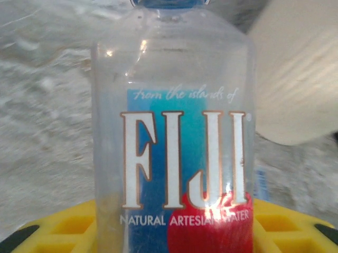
If you measured from the camera, would the spot at pixel (33, 219) or the spot at pixel (278, 109) be closer? The spot at pixel (33, 219).
The spot at pixel (214, 87) vs the spot at pixel (18, 203): is the first one farther from the camera? No.
Depth reading at the spot at pixel (15, 209), in mm? ~199 millimetres.
Do you think the spot at pixel (313, 104) or the spot at pixel (26, 184) is closer to the camera? The spot at pixel (26, 184).
Any idea how far the spot at pixel (313, 104) is from the spot at pixel (214, 87), in mm? ~277 millimetres.
